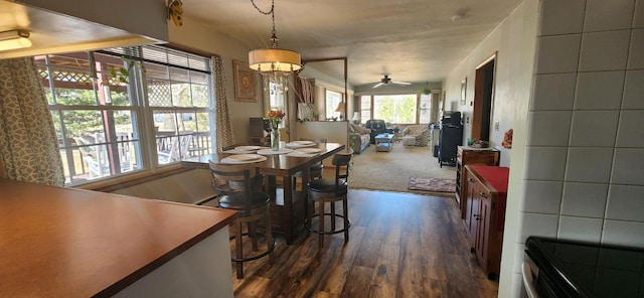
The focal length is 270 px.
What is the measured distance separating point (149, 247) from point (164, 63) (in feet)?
9.50

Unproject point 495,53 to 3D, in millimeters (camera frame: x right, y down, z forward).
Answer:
(2266, -1241, 3471)

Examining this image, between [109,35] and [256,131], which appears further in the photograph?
[256,131]

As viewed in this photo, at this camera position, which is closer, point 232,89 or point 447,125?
point 232,89

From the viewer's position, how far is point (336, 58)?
5.24 meters

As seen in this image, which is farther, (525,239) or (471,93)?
(471,93)

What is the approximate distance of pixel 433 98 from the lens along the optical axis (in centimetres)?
1014

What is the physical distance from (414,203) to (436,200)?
0.35 metres

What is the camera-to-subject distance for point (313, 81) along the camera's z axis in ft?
21.6

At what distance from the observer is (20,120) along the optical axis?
6.05ft

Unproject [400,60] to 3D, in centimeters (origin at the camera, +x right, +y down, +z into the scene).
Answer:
(175, -195, 589)

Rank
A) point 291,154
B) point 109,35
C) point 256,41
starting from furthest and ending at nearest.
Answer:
point 256,41 > point 291,154 > point 109,35

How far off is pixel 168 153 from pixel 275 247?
71.1 inches

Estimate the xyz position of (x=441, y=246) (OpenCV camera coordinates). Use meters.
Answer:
(1.08, 0.88, 2.42)

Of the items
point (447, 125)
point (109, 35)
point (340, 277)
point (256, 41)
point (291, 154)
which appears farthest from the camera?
point (447, 125)

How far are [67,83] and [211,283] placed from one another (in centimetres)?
243

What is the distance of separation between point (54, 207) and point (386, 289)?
6.14 ft

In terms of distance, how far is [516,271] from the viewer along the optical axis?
1019 millimetres

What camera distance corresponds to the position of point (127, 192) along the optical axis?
8.66 feet

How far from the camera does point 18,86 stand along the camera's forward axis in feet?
6.02

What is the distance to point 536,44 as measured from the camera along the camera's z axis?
2.89ft

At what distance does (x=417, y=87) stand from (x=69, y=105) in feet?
33.1

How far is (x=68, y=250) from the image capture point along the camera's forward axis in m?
0.74
